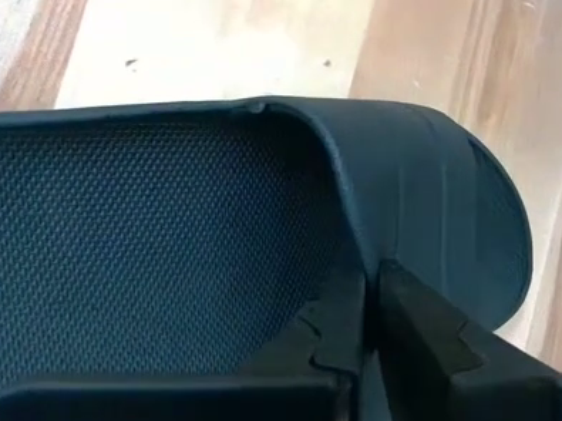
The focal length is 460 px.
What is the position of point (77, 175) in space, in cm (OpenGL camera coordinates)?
(-5.4, 0.9, -12.9)

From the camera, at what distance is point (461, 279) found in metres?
0.172

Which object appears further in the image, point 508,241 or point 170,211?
point 508,241

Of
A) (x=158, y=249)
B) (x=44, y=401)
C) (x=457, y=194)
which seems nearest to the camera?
(x=44, y=401)

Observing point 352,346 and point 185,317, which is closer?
point 352,346

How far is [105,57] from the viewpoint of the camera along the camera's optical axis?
0.137 metres

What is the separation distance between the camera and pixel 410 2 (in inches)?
6.88

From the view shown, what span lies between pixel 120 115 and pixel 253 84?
4.5 centimetres

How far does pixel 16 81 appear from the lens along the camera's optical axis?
0.426 ft

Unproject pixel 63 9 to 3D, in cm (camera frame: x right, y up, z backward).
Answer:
(-5.9, 5.5, -13.2)

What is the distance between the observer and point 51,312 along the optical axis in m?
0.130

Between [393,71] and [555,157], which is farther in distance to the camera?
[555,157]

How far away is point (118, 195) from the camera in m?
0.133

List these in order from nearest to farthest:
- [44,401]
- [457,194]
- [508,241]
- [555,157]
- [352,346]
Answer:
[44,401]
[352,346]
[457,194]
[508,241]
[555,157]

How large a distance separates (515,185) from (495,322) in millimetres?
64

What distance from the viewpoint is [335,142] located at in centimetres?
11.9

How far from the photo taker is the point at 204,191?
0.139 meters

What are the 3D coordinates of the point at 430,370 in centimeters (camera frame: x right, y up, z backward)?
(2.1, -2.2, -6.2)

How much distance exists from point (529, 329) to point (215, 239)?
0.563ft

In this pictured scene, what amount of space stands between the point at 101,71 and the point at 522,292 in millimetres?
192

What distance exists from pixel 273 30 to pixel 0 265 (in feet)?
0.346

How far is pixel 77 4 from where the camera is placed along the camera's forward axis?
5.26 inches

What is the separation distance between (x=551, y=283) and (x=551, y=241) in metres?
0.022
